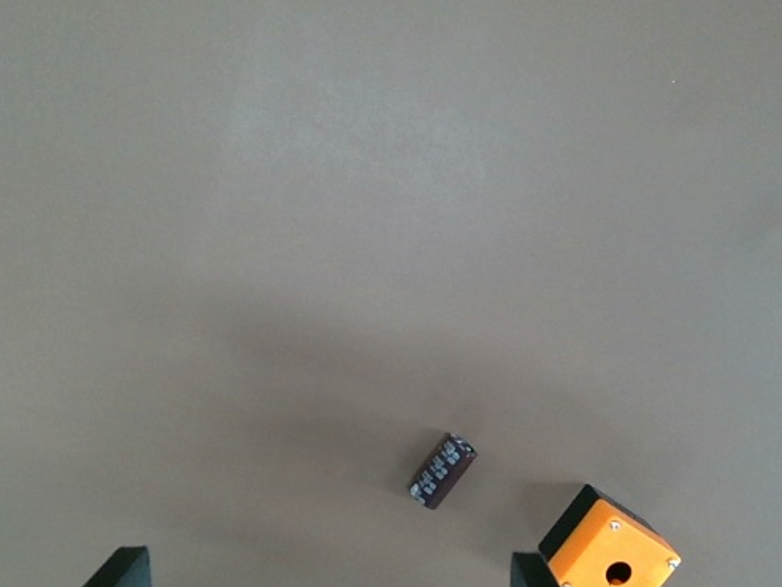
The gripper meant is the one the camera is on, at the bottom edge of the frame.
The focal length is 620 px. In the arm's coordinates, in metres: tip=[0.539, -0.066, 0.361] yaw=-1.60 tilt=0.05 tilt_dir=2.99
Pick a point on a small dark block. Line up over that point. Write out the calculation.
Small dark block: at (448, 460)
Where the gripper would land: (362, 344)
Error right in the image: about 0.071 m
Error up in the image: about -0.095 m
Image right, in the arm's axes = (cos(yaw), sin(yaw)) = (cos(-1.60), sin(-1.60)) = (-0.029, -1.000)
Image up, in the arm's axes = (-sin(yaw), cos(yaw)) = (1.000, -0.029)
Move = error right * image right + error up * image up = 0.071 * (-0.029, -1.000) + (-0.095) * (1.000, -0.029) = (-0.097, -0.068) m
New position = tip + move = (0.539, -0.066) + (-0.097, -0.068) = (0.442, -0.134) m
Distance to move = sqrt((-0.097)^2 + (-0.068)^2) = 0.118 m
Already lined up (within 0.02 m)? 0.118 >= 0.02, so no
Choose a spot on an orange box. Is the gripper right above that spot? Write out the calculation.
Orange box: at (611, 562)
Where the gripper would land: (362, 344)
Error right in the image: about 0.199 m
Error up in the image: about -0.169 m
Image right, in the arm's axes = (cos(yaw), sin(yaw)) = (cos(-1.60), sin(-1.60)) = (-0.029, -1.000)
Image up, in the arm's axes = (-sin(yaw), cos(yaw)) = (1.000, -0.029)
Move = error right * image right + error up * image up = 0.199 * (-0.029, -1.000) + (-0.169) * (1.000, -0.029) = (-0.175, -0.194) m
New position = tip + move = (0.539, -0.066) + (-0.175, -0.194) = (0.364, -0.260) m
Distance to move = sqrt((-0.175)^2 + (-0.194)^2) = 0.261 m
Lined up (within 0.02 m)? 0.261 >= 0.02, so no
